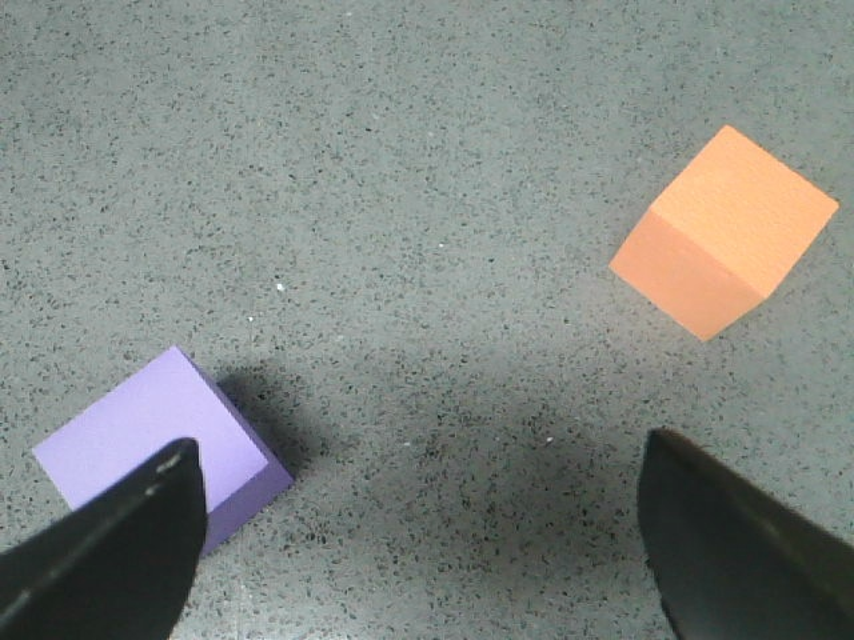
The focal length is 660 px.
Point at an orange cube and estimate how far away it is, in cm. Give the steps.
Location: (722, 236)
Edges: (665, 191), (781, 280)
Size in the image = sqrt((781 - 665)**2 + (280 - 191)**2) = 146 px
Real size ~ 5.9 cm
Distance = focal length * real size / size in the image = 660 * 5.9 / 146 = 26.7 cm
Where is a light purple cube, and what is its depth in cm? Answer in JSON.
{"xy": [167, 403], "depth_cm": 24.4}
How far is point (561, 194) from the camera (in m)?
0.352
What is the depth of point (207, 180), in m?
0.345
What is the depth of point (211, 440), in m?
0.240
